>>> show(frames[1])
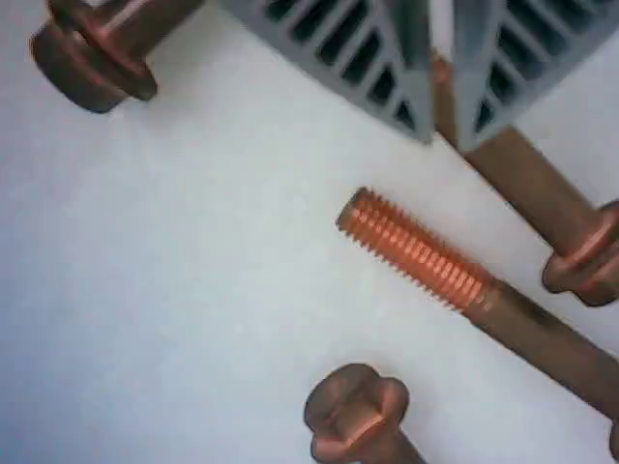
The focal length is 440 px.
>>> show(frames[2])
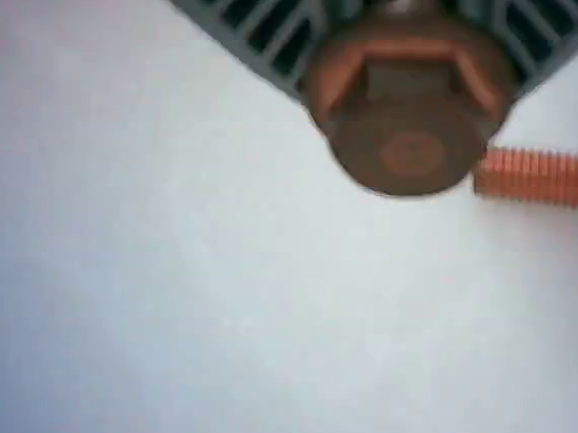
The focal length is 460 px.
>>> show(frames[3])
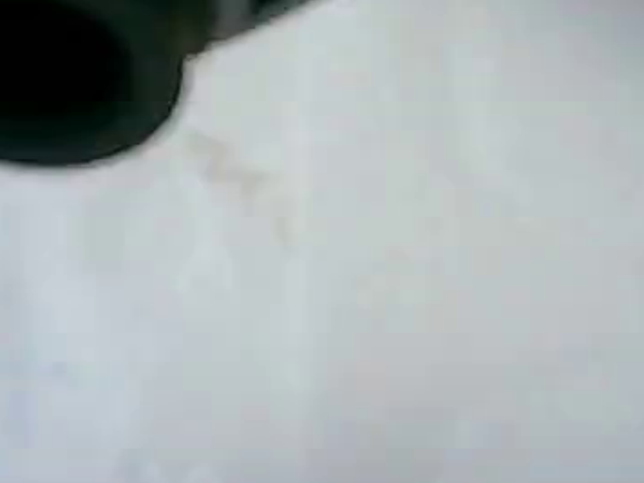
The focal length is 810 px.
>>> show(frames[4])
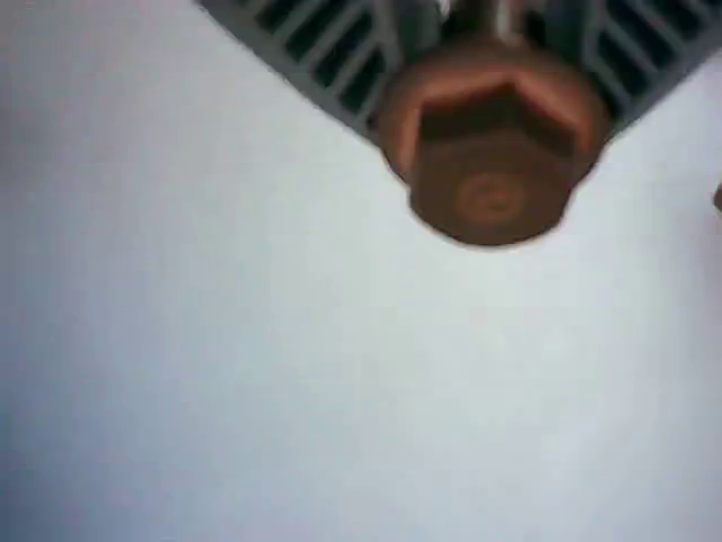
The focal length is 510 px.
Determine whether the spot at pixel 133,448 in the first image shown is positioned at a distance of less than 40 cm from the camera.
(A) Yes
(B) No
A
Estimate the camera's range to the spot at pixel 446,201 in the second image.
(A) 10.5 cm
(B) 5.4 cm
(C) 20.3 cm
C
